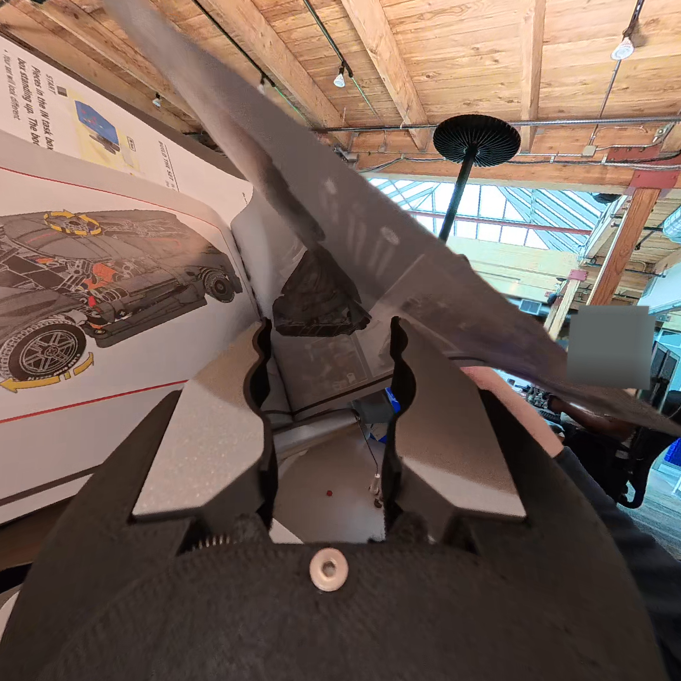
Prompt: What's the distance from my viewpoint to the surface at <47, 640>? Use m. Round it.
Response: ~0.04 metres

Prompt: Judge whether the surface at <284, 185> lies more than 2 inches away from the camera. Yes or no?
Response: yes

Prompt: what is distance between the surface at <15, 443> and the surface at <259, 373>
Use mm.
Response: ~90 millimetres

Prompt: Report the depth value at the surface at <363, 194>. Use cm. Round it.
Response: ~8 centimetres

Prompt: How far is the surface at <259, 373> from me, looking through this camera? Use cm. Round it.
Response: ~10 centimetres

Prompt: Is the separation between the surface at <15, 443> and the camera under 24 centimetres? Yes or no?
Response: yes

